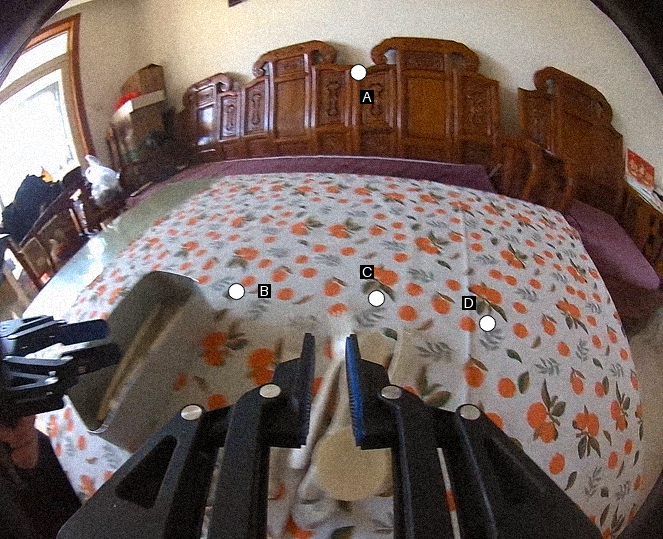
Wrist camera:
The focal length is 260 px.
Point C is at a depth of 28.4cm.
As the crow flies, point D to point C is 13.2cm.
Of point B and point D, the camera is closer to point D.
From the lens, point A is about 92.7cm away.
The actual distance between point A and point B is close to 121.5cm.
